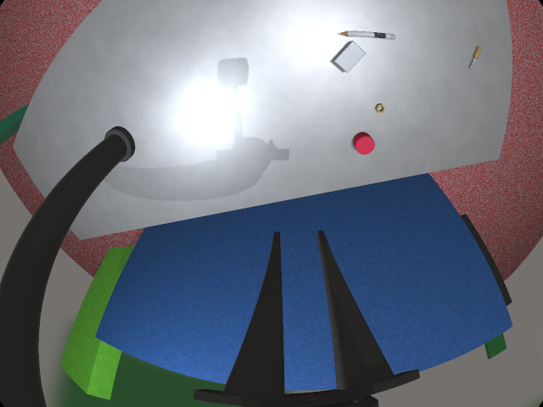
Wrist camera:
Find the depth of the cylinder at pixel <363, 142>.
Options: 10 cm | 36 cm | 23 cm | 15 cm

36 cm

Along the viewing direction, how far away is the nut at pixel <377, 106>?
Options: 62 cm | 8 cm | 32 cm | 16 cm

32 cm

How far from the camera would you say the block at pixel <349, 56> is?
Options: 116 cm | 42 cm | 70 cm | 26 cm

26 cm

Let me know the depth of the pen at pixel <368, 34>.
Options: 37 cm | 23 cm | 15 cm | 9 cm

23 cm

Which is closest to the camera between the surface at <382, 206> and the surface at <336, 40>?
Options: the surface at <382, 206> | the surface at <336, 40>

the surface at <336, 40>

